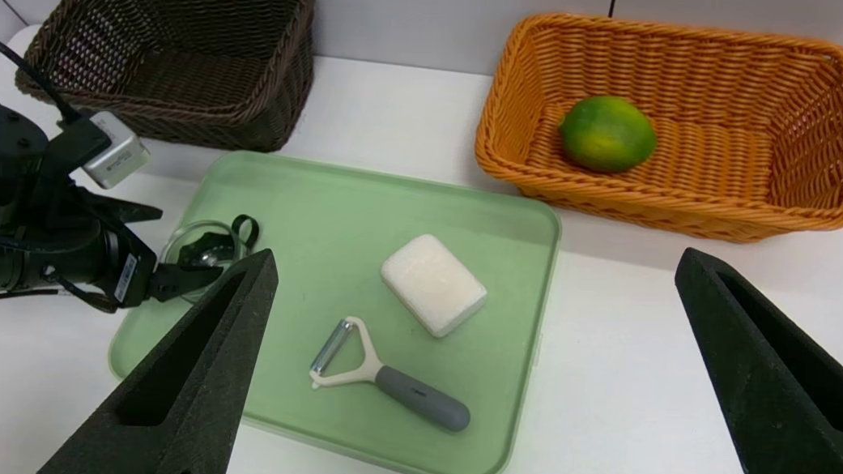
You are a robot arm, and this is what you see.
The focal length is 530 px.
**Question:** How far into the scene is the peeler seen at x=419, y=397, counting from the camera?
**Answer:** 42 centimeters or so.

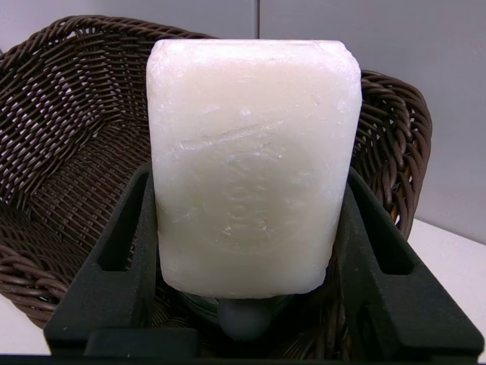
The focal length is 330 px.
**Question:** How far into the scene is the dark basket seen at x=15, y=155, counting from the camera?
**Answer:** 27 centimeters or so.

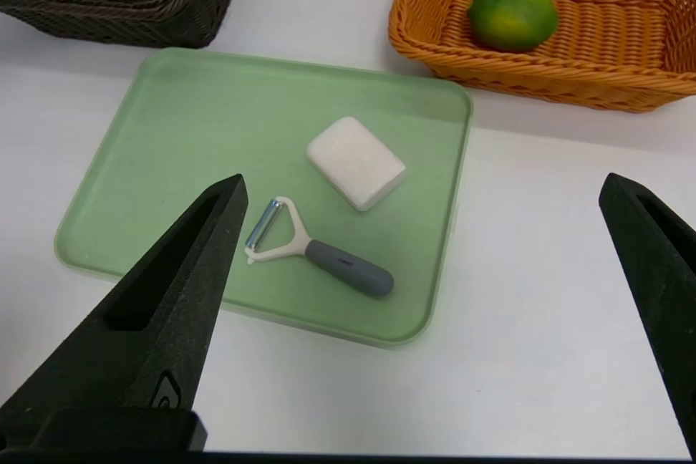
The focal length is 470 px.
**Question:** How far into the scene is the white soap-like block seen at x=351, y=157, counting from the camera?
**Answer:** 44 centimeters or so.

